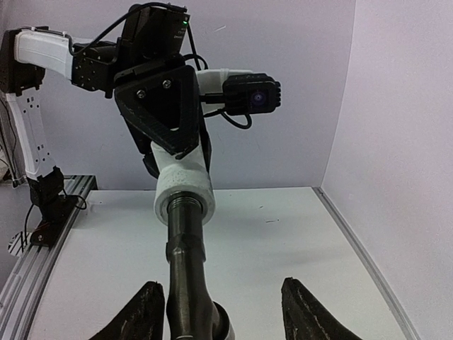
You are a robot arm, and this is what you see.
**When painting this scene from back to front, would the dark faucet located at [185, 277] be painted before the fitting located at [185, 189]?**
no

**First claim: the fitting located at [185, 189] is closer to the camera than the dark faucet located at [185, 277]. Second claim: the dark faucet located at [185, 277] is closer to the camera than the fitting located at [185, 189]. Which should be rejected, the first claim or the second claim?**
the first claim

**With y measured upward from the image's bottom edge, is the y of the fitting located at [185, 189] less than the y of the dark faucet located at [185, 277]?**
no

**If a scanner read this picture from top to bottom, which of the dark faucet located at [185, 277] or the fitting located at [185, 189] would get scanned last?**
the dark faucet

